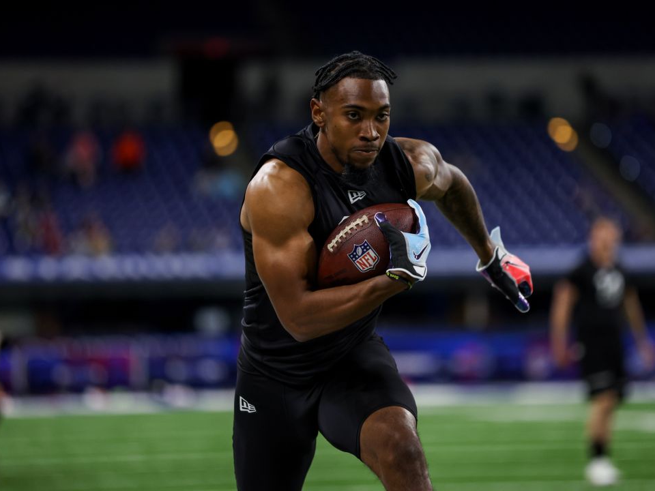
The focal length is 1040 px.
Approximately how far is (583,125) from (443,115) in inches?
118

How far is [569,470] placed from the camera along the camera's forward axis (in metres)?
7.98

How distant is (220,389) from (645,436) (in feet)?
24.7

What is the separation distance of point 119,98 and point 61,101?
125 centimetres

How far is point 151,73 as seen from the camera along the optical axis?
75.0 feet

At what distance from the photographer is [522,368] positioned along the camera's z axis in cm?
1617

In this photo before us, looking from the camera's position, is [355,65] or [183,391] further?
[183,391]

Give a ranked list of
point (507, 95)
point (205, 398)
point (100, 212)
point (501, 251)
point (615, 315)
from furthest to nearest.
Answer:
point (507, 95) > point (100, 212) > point (205, 398) > point (615, 315) > point (501, 251)

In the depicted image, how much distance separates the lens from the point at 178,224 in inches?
712

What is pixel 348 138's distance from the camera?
3.61m

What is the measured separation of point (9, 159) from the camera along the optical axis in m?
19.5

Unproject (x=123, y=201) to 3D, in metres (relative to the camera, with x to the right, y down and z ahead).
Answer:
(-3.70, -0.80, 18.94)

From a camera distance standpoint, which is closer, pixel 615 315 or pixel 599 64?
pixel 615 315

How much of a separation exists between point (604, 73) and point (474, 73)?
284 centimetres

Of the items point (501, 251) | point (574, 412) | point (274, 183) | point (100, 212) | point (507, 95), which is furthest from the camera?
point (507, 95)

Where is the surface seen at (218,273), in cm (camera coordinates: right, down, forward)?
(-168, 44, 1610)

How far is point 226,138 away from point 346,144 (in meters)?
17.9

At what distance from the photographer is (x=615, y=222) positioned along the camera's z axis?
1821 cm

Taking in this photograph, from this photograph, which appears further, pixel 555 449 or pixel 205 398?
pixel 205 398

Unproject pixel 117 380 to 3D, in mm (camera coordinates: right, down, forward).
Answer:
(-3147, 2026, 15595)

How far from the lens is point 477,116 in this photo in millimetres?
22308

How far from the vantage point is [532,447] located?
949 cm

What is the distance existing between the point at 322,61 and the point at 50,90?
19.2 feet
